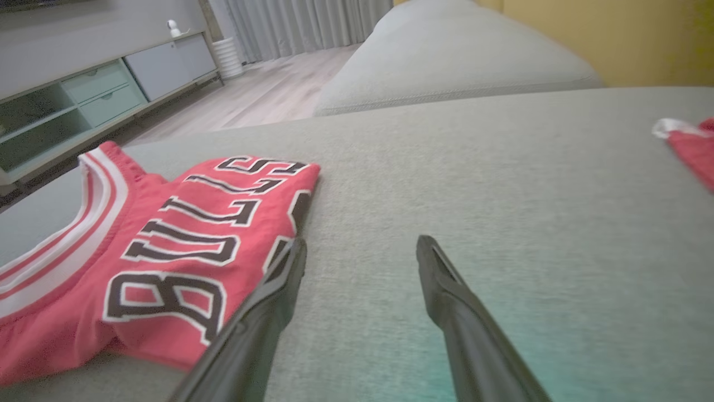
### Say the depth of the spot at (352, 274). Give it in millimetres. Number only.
159

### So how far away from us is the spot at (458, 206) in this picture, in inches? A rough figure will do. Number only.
7

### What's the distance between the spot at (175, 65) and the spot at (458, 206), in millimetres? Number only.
2833

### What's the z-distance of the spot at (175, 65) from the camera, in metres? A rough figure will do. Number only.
2.19

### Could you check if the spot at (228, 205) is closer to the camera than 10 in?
yep

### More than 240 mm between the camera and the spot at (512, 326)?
nope

